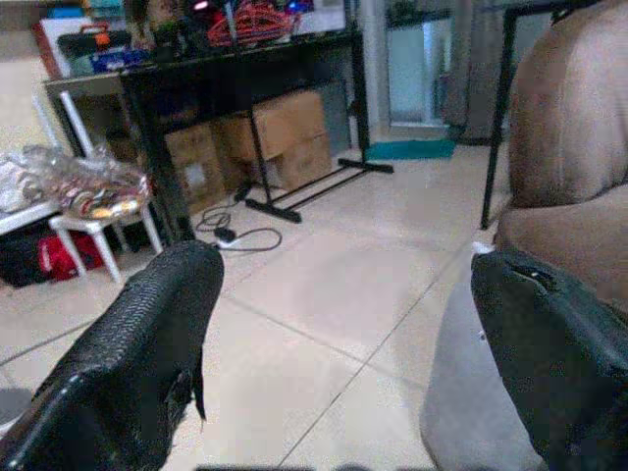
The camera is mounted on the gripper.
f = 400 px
What's the depth of the small white stool at (93,225) in this frame, in mm? Format: JSON
Answer: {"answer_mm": 1347}
Estimate depth: the spot at (595,262). I need it in mm. Format: JSON
Answer: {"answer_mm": 579}
Quick sanity check: the spot at (176,318) more than 30 mm out from the camera? Format: JSON
Answer: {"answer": true}
The small white stool at (93,225) from the spot at (348,363), distance, in mm? Format: JSON
Answer: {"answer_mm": 977}
